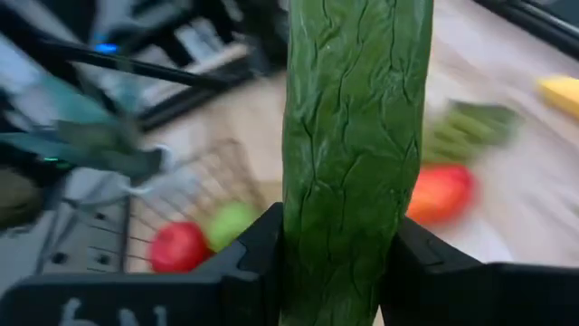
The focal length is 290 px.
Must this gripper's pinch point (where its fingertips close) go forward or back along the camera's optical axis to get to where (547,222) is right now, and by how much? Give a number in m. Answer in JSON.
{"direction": "forward", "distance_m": 0.198}

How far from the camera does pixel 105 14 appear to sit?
1043 mm

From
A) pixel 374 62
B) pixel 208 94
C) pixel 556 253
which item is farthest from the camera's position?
pixel 208 94

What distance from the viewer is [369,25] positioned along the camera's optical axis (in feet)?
0.211

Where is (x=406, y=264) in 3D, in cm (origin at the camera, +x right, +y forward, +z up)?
(2.7, 6.9, -2.4)

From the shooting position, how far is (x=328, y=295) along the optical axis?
85mm

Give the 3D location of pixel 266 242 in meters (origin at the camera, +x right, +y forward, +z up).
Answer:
(-0.006, 0.073, -0.019)

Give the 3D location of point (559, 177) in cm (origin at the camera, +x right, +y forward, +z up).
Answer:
(30.1, 32.7, -1.4)

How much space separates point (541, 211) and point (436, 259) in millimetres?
349

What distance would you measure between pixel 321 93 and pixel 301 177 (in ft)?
0.069

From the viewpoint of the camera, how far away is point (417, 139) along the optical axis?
72mm

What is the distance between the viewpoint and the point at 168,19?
0.960 m

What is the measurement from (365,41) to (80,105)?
468 millimetres

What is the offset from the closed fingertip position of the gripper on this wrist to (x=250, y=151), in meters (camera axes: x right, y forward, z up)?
(-0.084, 0.418, 0.041)

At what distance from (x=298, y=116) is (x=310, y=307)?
0.056m

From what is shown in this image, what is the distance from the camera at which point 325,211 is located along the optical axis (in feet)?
0.249

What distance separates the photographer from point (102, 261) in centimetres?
147.7

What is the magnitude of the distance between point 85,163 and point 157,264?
0.173 metres

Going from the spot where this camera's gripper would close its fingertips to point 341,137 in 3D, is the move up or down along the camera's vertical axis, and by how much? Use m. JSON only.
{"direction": "up", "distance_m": 0.025}

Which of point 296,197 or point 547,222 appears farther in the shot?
point 547,222

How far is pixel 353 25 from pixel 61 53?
2.114ft

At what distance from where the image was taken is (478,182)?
355mm

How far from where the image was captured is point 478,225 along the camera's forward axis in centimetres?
32.9

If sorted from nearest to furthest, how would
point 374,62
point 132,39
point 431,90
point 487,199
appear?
point 374,62 < point 487,199 < point 431,90 < point 132,39

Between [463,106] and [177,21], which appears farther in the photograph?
[177,21]

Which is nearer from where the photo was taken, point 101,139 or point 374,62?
point 374,62

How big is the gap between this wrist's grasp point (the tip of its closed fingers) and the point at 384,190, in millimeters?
39
